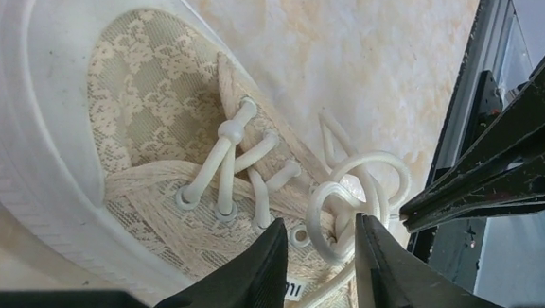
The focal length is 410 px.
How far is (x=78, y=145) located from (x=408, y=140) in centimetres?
30.5

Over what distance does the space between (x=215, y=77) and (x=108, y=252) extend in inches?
2.98

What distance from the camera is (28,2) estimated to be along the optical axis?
0.403ft

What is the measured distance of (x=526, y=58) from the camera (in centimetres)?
68.7

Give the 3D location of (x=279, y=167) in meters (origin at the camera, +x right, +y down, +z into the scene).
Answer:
(0.004, 0.006, 0.176)

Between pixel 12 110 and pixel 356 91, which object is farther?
pixel 356 91

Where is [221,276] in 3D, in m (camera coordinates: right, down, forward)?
(-0.011, 0.027, 0.090)

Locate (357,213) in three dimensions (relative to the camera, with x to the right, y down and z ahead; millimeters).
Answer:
(34, 24, 160)

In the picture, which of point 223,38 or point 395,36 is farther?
point 395,36

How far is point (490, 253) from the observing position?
0.49m

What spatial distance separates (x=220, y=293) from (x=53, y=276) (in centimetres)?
11.6

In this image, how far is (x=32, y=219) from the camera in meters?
0.15

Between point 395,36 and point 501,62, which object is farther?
point 501,62

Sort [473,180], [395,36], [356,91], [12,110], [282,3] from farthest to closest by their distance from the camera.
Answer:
[395,36]
[356,91]
[282,3]
[473,180]
[12,110]

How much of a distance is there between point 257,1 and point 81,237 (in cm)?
16.9

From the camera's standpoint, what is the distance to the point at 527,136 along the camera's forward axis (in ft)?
0.54

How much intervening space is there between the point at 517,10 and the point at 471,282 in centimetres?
48.3

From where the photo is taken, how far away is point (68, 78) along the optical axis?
0.13 meters

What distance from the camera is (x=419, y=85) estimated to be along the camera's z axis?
0.39 metres

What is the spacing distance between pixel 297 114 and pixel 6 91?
17.1 centimetres

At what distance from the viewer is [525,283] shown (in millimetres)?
595

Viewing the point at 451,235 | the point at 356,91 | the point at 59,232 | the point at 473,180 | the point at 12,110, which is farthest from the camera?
the point at 451,235

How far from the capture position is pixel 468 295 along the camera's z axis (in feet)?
0.25
